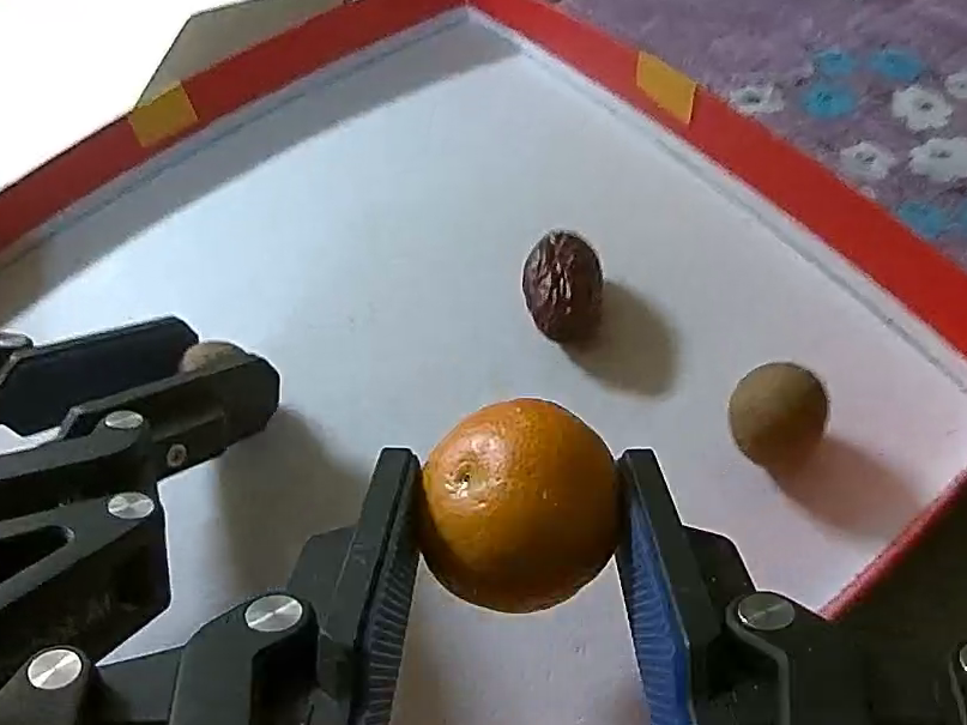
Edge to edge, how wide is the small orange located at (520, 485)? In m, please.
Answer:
0.029 m.
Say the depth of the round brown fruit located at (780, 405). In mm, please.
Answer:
137 mm.
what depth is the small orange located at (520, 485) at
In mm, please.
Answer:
103 mm.
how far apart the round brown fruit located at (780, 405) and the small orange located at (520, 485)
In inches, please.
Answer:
2.5 in.
